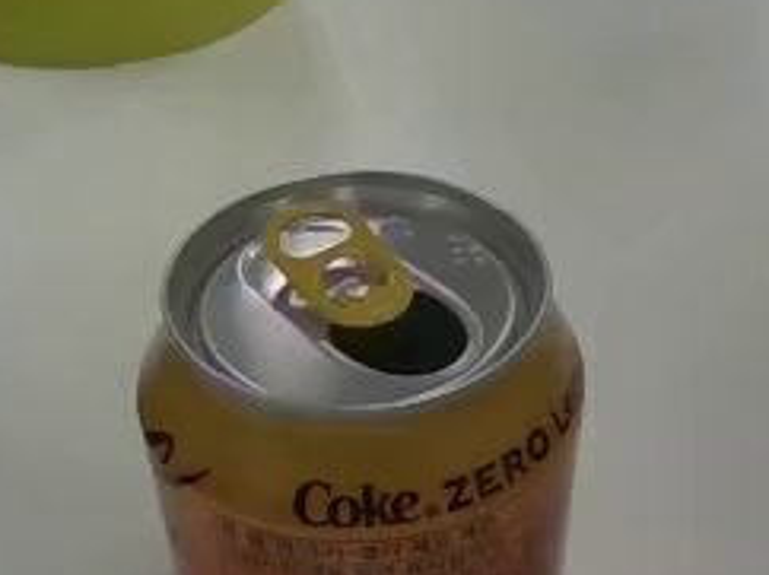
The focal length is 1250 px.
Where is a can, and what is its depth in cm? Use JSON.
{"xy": [360, 452], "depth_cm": 16.5}
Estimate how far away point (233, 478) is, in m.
0.17
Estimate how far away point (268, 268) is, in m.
0.18
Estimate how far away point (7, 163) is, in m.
0.43
